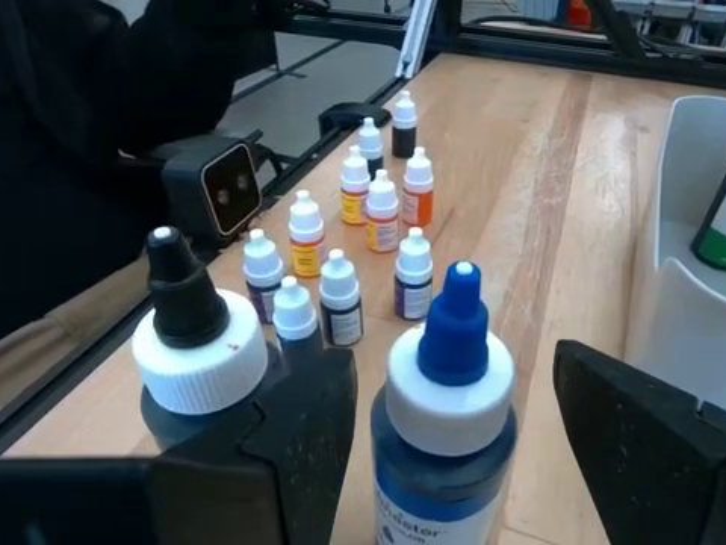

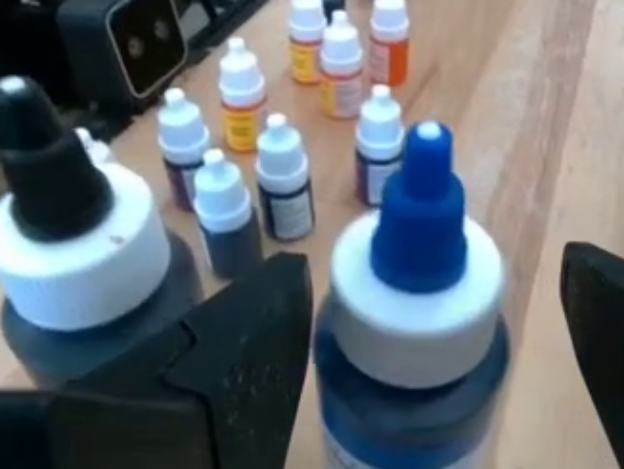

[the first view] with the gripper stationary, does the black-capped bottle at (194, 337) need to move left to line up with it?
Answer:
No.
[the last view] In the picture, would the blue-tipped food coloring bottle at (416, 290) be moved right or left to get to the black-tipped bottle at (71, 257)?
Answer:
Left.
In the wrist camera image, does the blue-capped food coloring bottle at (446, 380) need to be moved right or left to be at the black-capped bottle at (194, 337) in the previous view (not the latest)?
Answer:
Left.
